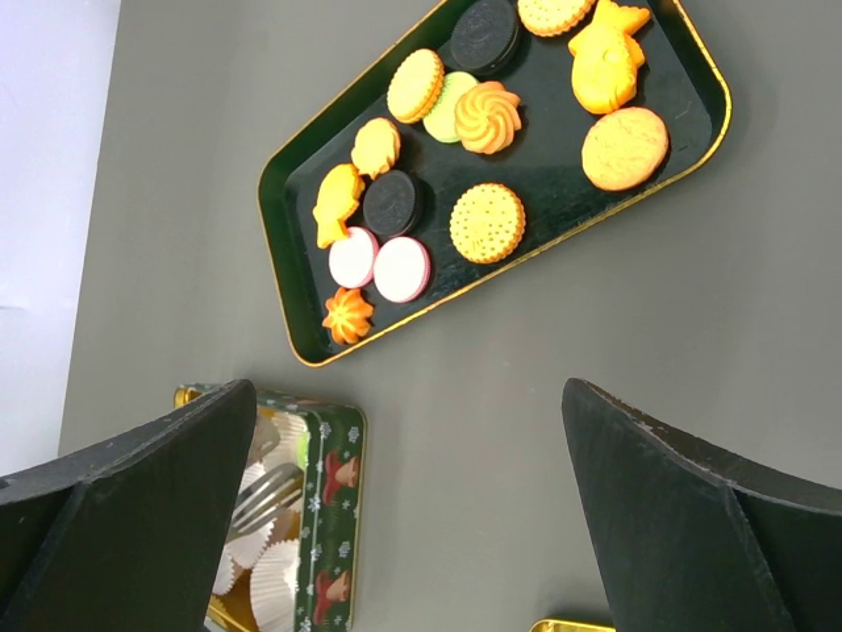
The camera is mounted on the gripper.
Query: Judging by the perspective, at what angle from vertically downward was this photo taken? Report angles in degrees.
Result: 36 degrees
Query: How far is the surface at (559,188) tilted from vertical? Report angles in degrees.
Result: 90 degrees
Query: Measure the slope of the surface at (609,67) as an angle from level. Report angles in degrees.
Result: 10 degrees
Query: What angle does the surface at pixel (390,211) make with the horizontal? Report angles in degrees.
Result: 2 degrees
